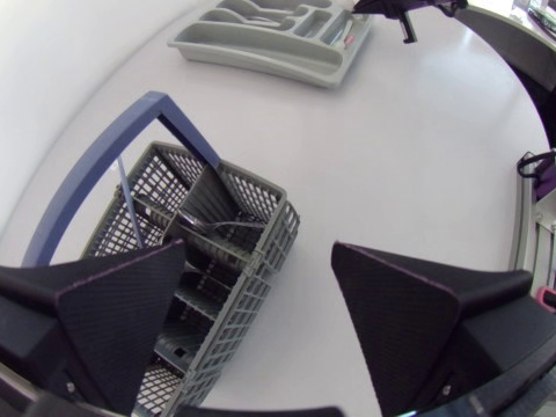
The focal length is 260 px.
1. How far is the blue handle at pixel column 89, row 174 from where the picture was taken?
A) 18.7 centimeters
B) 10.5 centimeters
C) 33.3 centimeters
B
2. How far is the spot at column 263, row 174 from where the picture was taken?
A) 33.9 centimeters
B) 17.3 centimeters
A
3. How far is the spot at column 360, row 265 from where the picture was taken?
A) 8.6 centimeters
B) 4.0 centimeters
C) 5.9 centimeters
A
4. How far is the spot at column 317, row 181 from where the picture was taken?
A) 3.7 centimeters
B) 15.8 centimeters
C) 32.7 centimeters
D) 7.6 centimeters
C
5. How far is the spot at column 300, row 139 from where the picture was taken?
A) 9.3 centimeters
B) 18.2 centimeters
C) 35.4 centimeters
C
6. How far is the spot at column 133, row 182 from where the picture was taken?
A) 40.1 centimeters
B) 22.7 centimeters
B
